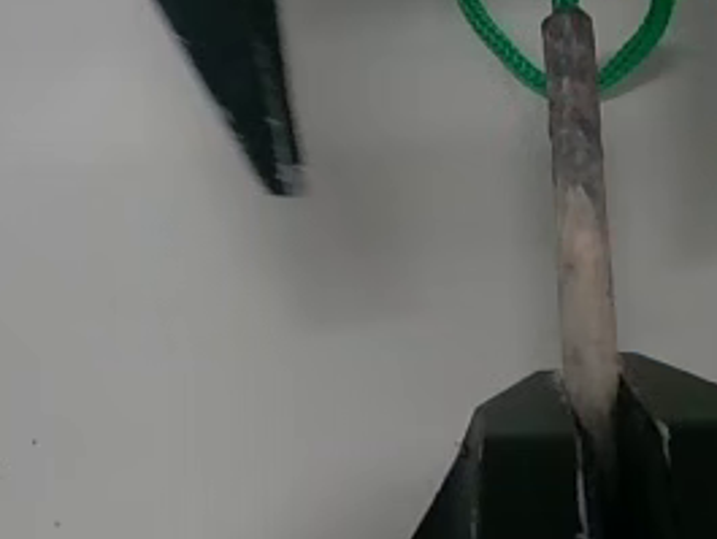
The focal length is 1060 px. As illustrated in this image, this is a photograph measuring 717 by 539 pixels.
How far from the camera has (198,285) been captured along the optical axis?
4.89 inches

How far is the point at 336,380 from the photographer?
0.390 ft

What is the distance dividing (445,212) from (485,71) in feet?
0.061

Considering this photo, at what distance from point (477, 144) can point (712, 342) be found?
36 millimetres

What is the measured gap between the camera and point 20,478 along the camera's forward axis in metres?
0.119

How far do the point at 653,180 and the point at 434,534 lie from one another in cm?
6.3

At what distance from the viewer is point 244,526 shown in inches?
4.54

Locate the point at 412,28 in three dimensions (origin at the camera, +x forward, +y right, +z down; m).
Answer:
(0.131, 0.007, -0.029)

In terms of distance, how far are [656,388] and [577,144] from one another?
3.4 centimetres

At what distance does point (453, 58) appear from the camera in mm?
129

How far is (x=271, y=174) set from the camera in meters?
0.090

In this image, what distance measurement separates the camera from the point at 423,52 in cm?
13.0

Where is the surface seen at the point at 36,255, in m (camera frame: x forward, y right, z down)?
(0.128, -0.037, -0.001)

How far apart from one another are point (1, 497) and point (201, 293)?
0.100 ft

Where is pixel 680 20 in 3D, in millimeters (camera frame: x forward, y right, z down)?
(129, 40, -31)

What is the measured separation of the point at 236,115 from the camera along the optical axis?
0.088 metres

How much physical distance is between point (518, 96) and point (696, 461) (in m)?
0.065

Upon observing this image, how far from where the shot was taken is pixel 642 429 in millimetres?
80
